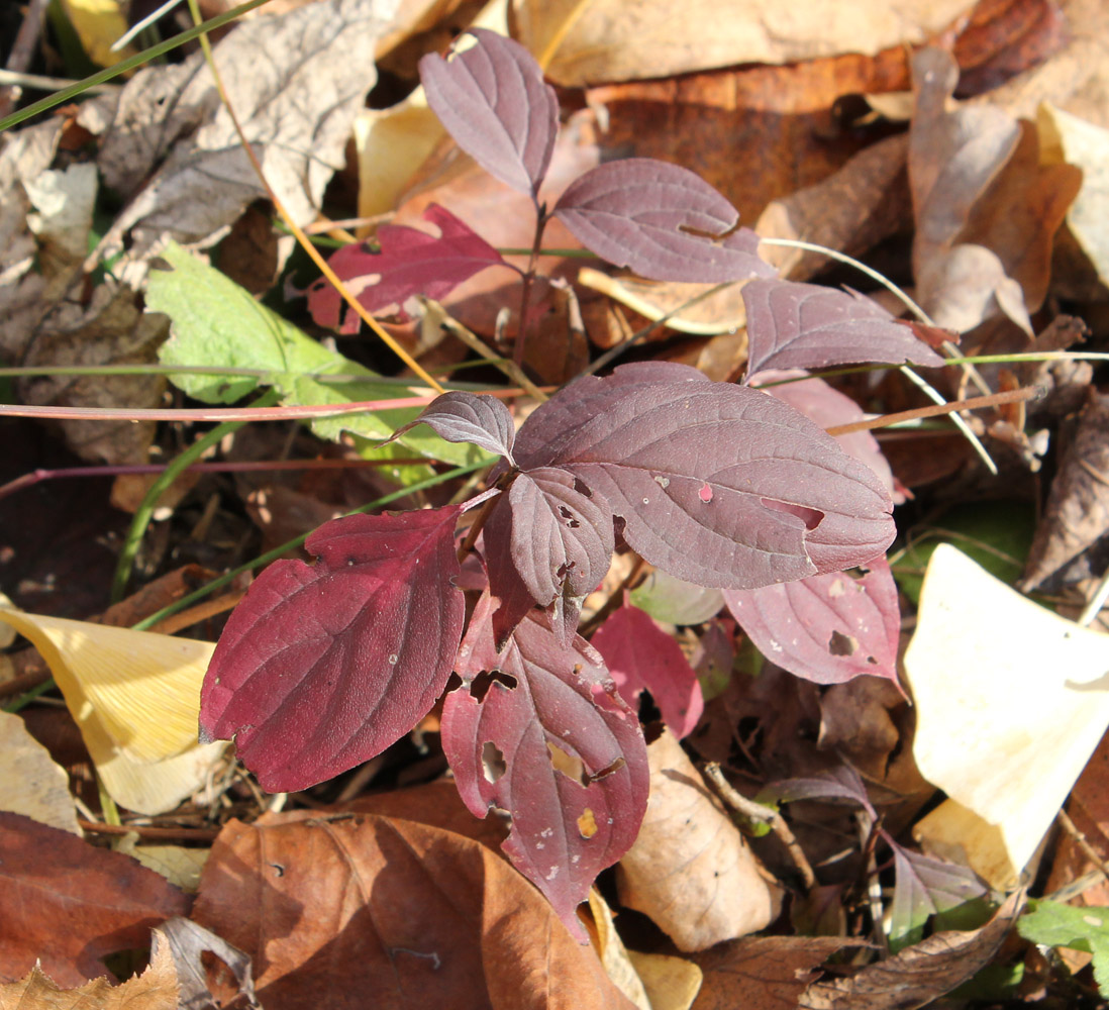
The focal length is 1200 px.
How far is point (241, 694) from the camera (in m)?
0.157
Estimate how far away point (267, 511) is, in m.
0.240
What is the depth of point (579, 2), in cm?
25.9
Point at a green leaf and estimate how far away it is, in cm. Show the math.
Location: (280, 361)
Edges: (149, 287), (466, 464)
Size in pixels = √((466 - 149)² + (464 - 287)²) = 363 px
Physical size ≈ 6.6 cm
Depth = focal length × physical size / size in pixels = 1200 × 6.6 / 363 = 21.8 cm
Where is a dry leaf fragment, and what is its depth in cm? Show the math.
Location: (692, 861)
Edges: (649, 745), (721, 940)
Size in pixels = √((721 - 649)² + (940 - 745)²) = 208 px
Physical size ≈ 3.5 cm
Depth = focal length × physical size / size in pixels = 1200 × 3.5 / 208 = 20.2 cm
